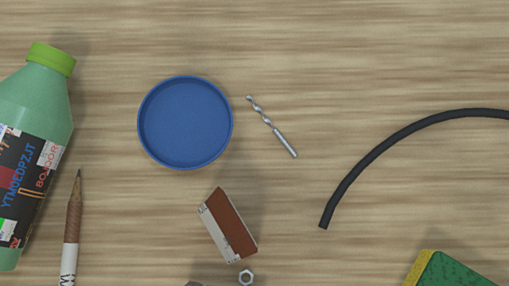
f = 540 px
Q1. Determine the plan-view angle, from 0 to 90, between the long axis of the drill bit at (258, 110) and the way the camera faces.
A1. ~34°

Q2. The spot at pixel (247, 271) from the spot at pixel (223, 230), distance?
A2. ~5 cm

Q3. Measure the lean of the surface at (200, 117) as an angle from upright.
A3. ~90°

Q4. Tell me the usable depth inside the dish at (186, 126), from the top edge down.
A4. ~1 cm

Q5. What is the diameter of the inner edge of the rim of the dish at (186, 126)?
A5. ~6 cm

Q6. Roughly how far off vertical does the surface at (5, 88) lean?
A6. ~54°

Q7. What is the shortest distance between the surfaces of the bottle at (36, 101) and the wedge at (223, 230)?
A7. ~10 cm

